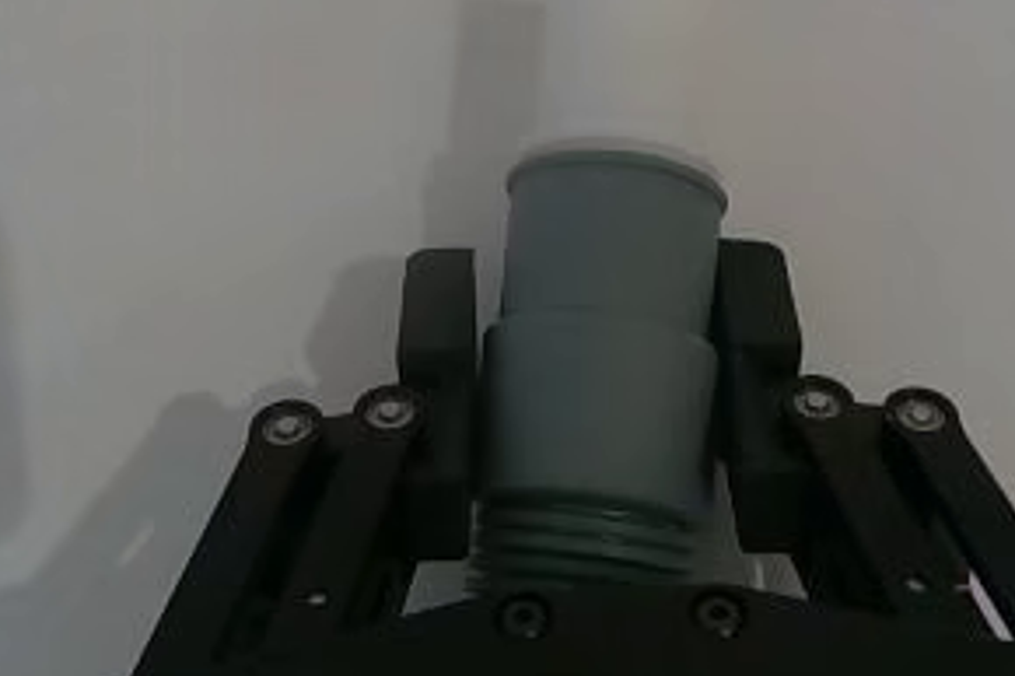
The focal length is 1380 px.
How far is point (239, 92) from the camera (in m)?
0.191
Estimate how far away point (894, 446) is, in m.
0.149
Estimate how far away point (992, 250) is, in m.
0.184
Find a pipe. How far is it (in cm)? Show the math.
Pixel: (600, 352)
Opposite edges: (488, 360), (715, 373)
Apparent size = √((715 − 488)² + (373 − 360)²) = 227 px
True size ≈ 2.6 cm
Depth = focal length × true size ÷ apparent size = 1380 × 2.6 ÷ 227 = 15.8 cm
